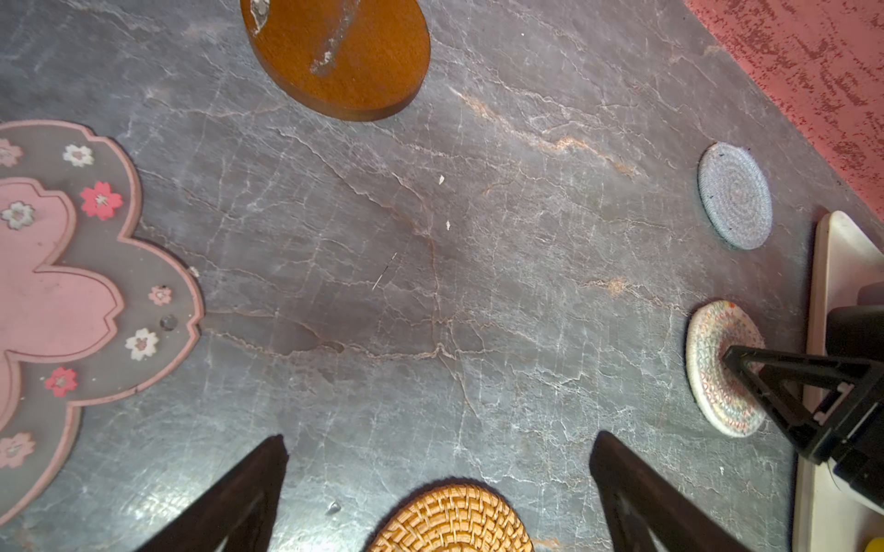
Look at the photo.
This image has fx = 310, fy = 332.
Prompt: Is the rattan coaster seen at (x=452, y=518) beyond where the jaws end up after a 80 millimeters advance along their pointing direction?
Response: No.

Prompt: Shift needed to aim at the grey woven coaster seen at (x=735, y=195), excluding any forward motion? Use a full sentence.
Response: The lateral and vertical move bringing the gripper in line with the grey woven coaster seen at (x=735, y=195) is 299 millimeters right and 14 millimeters up.

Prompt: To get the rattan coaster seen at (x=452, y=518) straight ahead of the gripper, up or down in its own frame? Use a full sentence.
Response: In the gripper frame, the vertical direction toward the rattan coaster seen at (x=452, y=518) is down.

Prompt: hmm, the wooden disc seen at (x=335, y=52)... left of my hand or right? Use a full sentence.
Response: To bring the tool in line with the wooden disc seen at (x=335, y=52), nudge it left.

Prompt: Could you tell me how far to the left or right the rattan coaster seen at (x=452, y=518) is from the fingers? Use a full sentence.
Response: The side-to-side move that centers the gripper on the rattan coaster seen at (x=452, y=518) is 9 millimeters right.

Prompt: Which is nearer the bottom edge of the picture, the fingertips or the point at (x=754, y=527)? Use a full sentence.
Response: The point at (x=754, y=527) is closer to the bottom edge than the fingertips.

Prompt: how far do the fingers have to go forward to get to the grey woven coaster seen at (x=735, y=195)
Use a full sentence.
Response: The approach depth from the fingertips to the grey woven coaster seen at (x=735, y=195) is about 244 millimeters.

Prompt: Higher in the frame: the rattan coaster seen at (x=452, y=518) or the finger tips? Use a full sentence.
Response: In the frame, the finger tips appear higher than the rattan coaster seen at (x=452, y=518).

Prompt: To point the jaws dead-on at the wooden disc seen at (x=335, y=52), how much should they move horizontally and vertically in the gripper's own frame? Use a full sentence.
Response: Aligning the claw with the wooden disc seen at (x=335, y=52) in the gripper's frame takes 58 millimeters left and 114 millimeters up.

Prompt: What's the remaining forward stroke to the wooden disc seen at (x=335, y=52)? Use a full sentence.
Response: In the gripper's forward direction, the gap from the tips to the wooden disc seen at (x=335, y=52) measures 158 millimeters.

